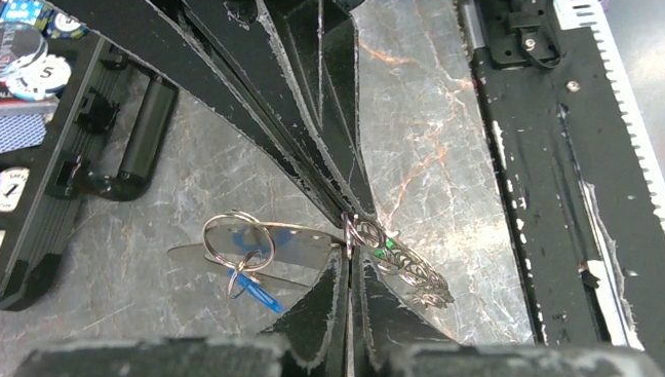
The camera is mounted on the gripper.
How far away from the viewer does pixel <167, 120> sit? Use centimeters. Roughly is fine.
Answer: Around 41 centimetres.
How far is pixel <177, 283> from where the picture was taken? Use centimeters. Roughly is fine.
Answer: Around 37 centimetres.
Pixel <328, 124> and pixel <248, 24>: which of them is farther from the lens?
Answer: Pixel <328, 124>.
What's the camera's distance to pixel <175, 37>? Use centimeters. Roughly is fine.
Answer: Around 12 centimetres.
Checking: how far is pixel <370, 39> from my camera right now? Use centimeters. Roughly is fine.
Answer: Around 43 centimetres.
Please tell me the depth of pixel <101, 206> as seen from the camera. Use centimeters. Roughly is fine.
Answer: Around 40 centimetres.
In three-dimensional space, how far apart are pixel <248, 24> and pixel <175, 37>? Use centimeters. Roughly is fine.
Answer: Around 2 centimetres.
